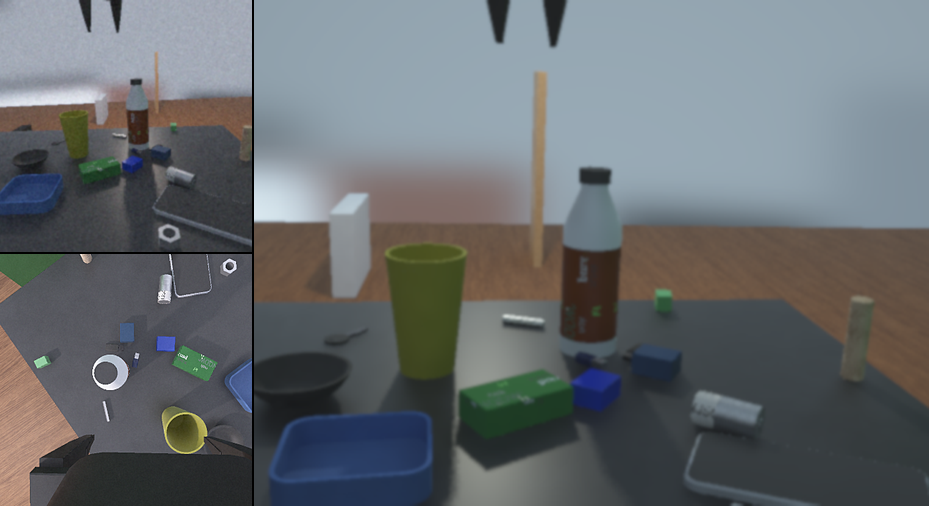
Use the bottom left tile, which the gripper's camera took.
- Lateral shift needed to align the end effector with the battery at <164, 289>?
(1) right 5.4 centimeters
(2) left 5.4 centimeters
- 1
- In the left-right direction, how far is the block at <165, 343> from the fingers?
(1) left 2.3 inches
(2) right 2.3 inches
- 2
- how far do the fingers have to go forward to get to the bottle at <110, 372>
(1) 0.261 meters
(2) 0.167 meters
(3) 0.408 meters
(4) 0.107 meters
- 4
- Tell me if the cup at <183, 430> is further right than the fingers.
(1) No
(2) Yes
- 2
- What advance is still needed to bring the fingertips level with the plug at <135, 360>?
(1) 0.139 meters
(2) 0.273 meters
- 2
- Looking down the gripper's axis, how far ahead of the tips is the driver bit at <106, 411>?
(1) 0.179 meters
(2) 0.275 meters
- 2
